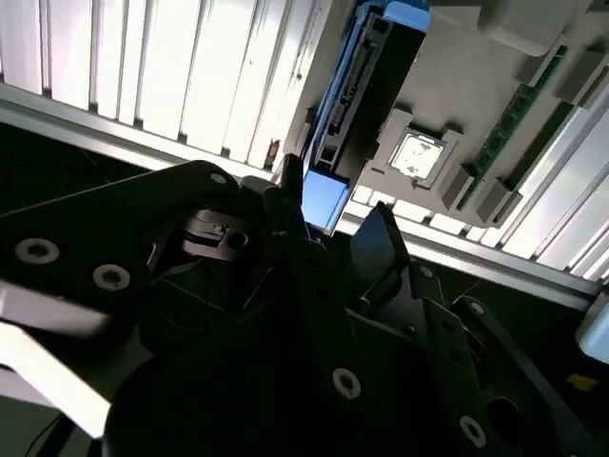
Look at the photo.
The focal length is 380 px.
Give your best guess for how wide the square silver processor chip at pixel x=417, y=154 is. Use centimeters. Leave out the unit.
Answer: 3.3
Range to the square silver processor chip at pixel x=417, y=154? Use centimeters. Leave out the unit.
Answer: 30.9
